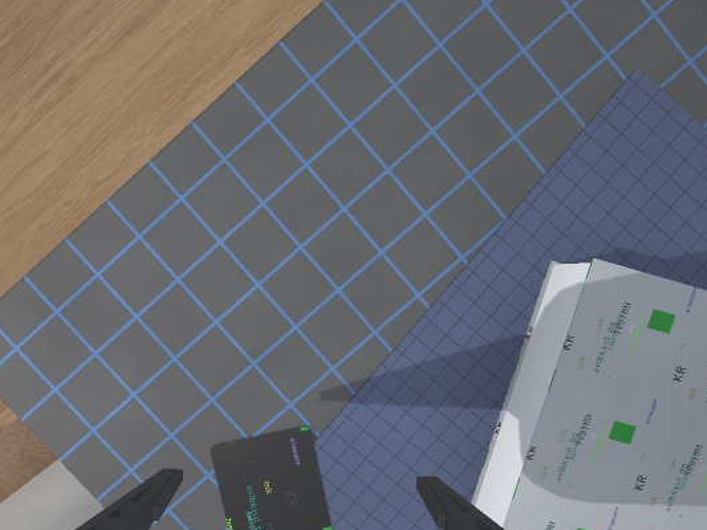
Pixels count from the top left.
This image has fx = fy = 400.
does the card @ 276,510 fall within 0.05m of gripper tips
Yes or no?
No.
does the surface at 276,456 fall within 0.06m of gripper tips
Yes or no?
No.
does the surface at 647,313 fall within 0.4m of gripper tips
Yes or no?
Yes.
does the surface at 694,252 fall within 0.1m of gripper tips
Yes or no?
No.
